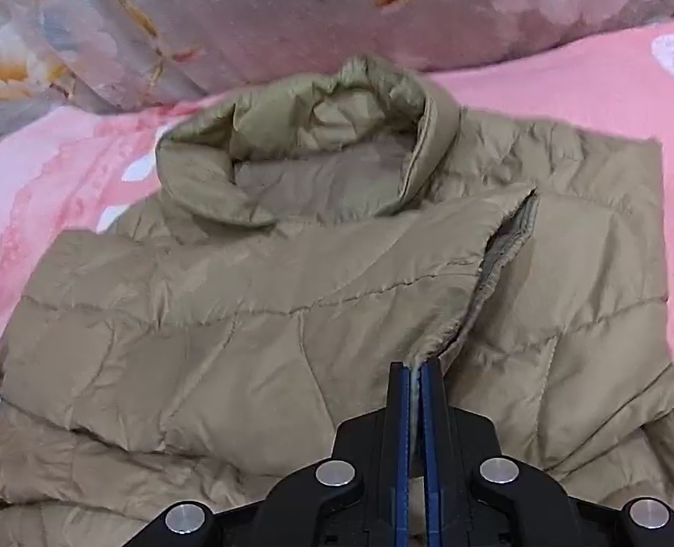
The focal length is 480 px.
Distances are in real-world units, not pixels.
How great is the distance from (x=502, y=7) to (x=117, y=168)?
0.454m

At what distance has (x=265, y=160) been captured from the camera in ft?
1.296

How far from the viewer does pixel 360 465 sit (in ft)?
0.273

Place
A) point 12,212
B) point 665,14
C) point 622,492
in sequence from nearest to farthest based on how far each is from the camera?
point 622,492 → point 665,14 → point 12,212

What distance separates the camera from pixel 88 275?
0.336 m

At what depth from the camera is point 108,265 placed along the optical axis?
337 millimetres

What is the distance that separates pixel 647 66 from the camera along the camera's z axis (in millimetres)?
344

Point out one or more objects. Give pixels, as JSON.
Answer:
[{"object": "tan quilted jacket", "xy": [320, 358]}]

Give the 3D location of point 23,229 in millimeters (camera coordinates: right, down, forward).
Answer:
(-365, -46, 467)

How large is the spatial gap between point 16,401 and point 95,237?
16.5cm

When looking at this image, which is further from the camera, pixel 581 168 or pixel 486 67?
pixel 486 67

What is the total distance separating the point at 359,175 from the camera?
33.9cm

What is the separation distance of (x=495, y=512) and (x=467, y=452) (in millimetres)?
16

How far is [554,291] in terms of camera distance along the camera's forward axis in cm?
18.9

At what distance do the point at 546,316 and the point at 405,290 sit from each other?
0.060m

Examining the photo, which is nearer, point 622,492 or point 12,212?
point 622,492

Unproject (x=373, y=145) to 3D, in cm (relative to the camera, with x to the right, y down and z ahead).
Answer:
(2.6, -9.6, 35.2)

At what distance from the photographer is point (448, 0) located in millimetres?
378
